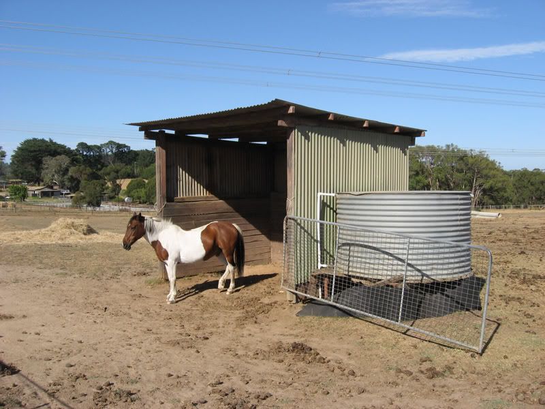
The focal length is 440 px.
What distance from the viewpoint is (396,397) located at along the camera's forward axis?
4215mm

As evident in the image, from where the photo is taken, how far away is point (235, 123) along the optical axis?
8.27 meters

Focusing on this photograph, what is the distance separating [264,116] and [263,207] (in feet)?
14.4

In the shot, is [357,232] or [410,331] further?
[357,232]

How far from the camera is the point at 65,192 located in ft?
235

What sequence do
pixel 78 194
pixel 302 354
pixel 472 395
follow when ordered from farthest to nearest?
pixel 78 194 → pixel 302 354 → pixel 472 395

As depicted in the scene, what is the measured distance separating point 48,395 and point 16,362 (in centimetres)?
107

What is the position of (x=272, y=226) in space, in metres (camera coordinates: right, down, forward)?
(0.01, 0.58, 11.71)

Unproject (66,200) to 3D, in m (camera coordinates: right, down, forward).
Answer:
(-27.39, -0.50, 59.03)

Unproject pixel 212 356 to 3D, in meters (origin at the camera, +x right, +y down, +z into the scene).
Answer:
(-0.73, 1.83, 5.35)

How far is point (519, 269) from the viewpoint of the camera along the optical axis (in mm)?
9812

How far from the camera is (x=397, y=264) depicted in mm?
6582

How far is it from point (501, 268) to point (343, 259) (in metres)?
4.87

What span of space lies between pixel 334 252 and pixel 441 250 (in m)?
1.86

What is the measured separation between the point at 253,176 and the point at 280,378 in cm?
739

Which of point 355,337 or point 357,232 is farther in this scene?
point 357,232

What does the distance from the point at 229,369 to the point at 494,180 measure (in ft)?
175

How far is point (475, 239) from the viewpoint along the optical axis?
16391 millimetres

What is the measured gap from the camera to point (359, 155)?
28.6 ft

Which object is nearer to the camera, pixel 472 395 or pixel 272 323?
pixel 472 395

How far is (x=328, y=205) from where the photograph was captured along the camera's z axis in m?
7.97

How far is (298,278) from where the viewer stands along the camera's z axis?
24.6ft

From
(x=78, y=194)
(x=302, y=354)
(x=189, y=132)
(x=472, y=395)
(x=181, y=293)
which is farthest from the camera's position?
(x=78, y=194)
